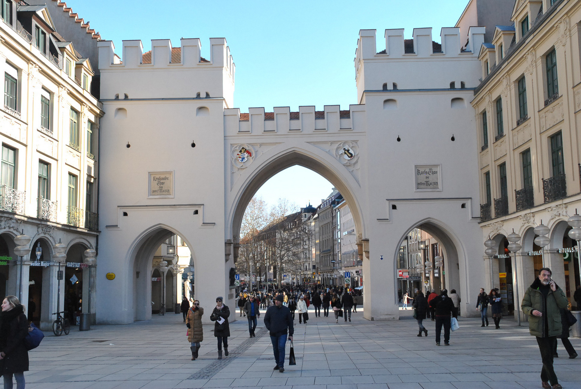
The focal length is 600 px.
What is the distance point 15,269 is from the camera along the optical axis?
20156mm

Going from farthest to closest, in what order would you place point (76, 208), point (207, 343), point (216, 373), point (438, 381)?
point (76, 208) > point (207, 343) > point (216, 373) > point (438, 381)

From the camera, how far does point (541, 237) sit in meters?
17.6

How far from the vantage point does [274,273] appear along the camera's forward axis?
61094mm

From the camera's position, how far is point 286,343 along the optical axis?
57.4 feet

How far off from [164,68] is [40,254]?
1059cm

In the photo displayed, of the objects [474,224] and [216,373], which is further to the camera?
[474,224]

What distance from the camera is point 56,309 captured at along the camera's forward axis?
891 inches

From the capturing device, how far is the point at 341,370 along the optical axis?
11.1m

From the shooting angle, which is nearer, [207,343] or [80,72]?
[207,343]

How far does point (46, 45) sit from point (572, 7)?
18.5m

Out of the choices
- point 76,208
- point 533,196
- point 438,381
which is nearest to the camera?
point 438,381

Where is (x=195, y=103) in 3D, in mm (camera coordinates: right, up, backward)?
(-4454, 4244, -27781)

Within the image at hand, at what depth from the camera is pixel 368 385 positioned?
30.4ft

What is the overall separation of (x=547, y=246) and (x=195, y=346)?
1217 centimetres

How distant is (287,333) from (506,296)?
1690 centimetres

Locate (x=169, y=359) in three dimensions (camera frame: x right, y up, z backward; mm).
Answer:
(-2774, -3788, -13688)

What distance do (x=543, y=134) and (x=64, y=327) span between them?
18.0 meters

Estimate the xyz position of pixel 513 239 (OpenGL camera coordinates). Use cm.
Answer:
(744, -151, -1991)

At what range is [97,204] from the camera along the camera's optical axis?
2736cm

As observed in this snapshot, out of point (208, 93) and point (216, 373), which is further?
point (208, 93)

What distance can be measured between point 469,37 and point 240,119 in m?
11.4

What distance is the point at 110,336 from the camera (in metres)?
20.8
